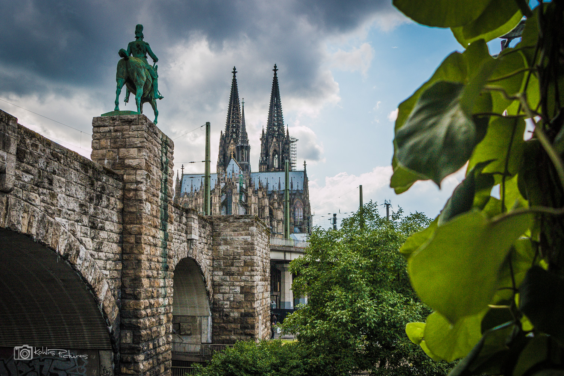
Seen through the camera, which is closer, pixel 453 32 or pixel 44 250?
pixel 453 32

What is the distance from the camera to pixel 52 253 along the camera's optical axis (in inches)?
214

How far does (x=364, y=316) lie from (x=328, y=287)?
69.2 inches

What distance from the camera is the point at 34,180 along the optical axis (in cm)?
502

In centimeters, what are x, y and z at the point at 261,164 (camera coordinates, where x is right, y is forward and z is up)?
(-391, 7500, 440)

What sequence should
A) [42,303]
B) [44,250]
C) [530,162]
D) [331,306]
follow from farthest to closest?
1. [331,306]
2. [42,303]
3. [44,250]
4. [530,162]

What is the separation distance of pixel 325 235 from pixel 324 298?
2.00 meters

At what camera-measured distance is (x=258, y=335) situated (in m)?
13.0

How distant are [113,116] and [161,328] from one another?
4050 mm

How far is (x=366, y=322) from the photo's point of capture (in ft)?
29.2

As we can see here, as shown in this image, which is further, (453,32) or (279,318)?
(279,318)

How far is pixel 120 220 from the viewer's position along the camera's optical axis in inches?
274

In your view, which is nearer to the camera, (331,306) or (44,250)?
(44,250)

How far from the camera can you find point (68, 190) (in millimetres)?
5660

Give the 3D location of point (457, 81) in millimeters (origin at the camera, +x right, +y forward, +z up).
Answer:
(245, 557, 148)

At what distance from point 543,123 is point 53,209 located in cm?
593

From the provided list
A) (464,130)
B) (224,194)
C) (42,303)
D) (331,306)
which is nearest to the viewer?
(464,130)

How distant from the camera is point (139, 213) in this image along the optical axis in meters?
7.05

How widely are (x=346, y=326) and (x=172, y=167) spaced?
5.20 m

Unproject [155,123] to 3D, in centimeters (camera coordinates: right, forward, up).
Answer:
(-267, 846, 135)

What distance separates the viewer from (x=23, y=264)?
5840 millimetres

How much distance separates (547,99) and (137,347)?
7.42 metres

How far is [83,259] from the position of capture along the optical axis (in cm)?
593
